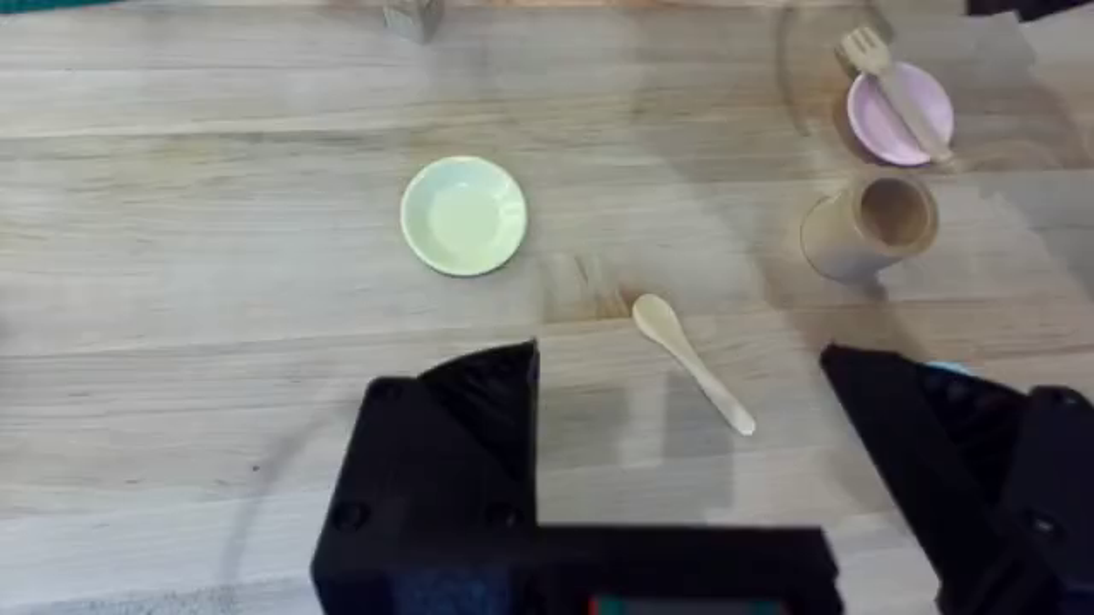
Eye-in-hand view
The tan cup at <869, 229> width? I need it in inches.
2.1
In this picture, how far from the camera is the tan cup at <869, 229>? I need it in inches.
16.1
